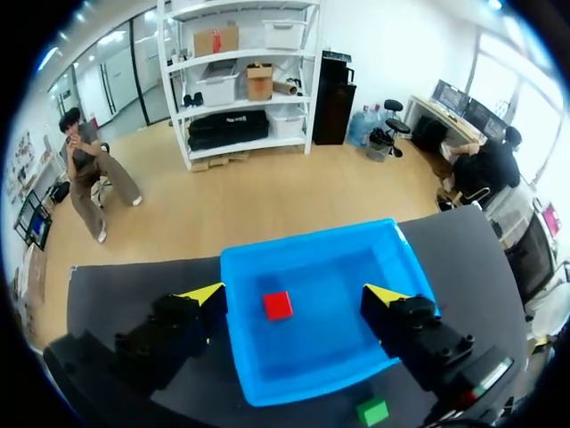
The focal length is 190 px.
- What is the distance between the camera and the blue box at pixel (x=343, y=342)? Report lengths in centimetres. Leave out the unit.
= 19.4
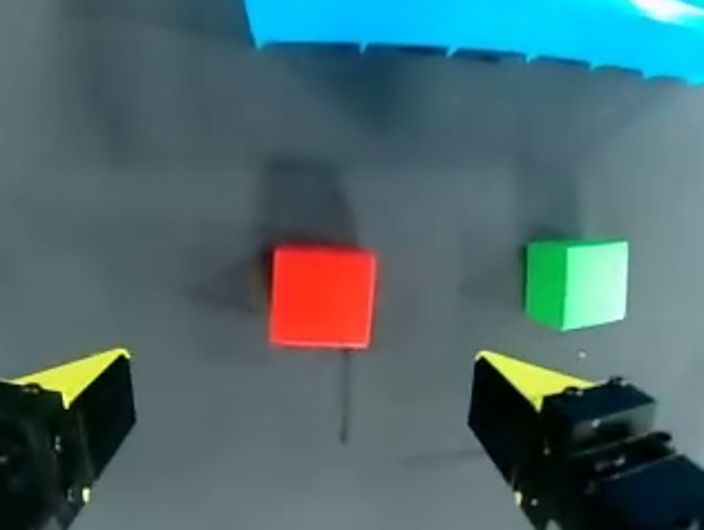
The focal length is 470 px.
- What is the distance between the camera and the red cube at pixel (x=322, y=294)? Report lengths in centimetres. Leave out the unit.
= 13.9
